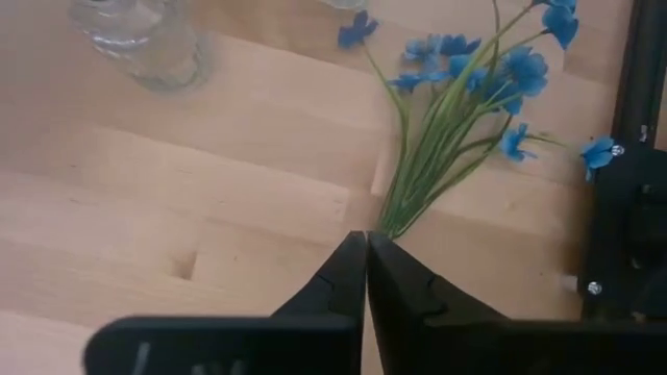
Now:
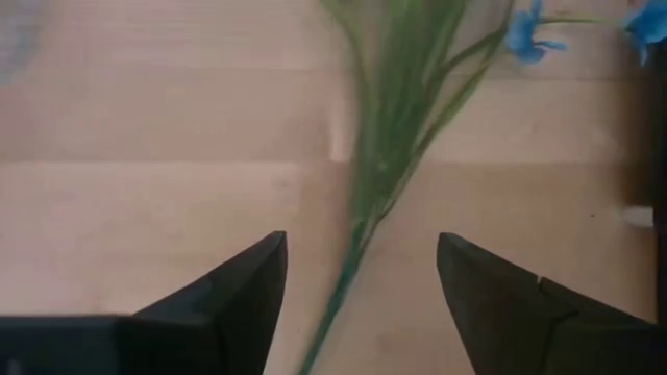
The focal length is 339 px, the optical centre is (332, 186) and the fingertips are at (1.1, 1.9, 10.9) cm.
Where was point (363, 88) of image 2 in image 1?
[403, 150]
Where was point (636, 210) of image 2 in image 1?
[569, 278]
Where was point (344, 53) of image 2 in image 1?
[395, 128]
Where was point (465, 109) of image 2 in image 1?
[467, 180]
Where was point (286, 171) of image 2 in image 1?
[340, 192]
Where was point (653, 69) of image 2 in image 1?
[593, 185]
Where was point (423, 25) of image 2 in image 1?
[450, 121]
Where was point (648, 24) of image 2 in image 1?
[594, 155]
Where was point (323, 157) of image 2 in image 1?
[367, 189]
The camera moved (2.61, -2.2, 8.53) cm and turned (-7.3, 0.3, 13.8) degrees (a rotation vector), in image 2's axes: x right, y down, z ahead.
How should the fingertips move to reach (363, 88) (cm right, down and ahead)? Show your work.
Match in image 1: (403, 150)
Lens distortion: small
Corrected for the turn = (403, 150) rotated by (7.3, -0.3, -13.8) degrees = (387, 90)
Parallax in x = 387 - 363 = 24 px
Pixels from centre = 387 - 332 = 55 px
Depth = (focal length · move right - pixels from centre · move ahead) / parallax = (339 · 2.61 - 55 · 8.53) / 24 = (884.79 - 469.15) / 24 = 415.64 / 24 = 17.3 cm
Right of the camera = (x - centre x) · depth / focal length = (363 - 332) · 17.3 / 339 = 1.6 cm
Down from the camera = (y - centre y) · depth / focal length = (88 - 186) · 17.3 / 339 = -5.0 cm
Offset = (right, down, depth) - fingertips = (1.6, -5.0, 17.3) - (1.1, 1.9, 10.9) = (0.5, -6.9, 6.4) cm
Between the fingers? no
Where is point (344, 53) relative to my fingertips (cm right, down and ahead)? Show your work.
Match in image 1: (395, 128)
Lens distortion: small
Corrected for the turn = (395, 128) rotated by (7.3, -0.3, -13.8) degrees = (374, 69)
Parallax in x = 374 - 344 = 30 px
Pixels from centre = 374 - 332 = 42 px
Depth = (focal length · move right - pixels from centre · move ahead) / parallax = (339 · 2.61 - 42 · 8.53) / 30 = (884.79 - 358.26) / 30 = 526.53 / 30 = 17.6 cm
Right of the camera = (x - centre x) · depth / focal length = (344 - 332) · 17.6 / 339 = 0.6 cm
Down from the camera = (y - centre y) · depth / focal length = (53 - 186) · 17.6 / 339 = -6.9 cm
Offset = (right, down, depth) - fingertips = (0.6, -6.9, 17.6) - (1.1, 1.9, 10.9) = (-0.5, -8.8, 6.7) cm
Between the fingers? no
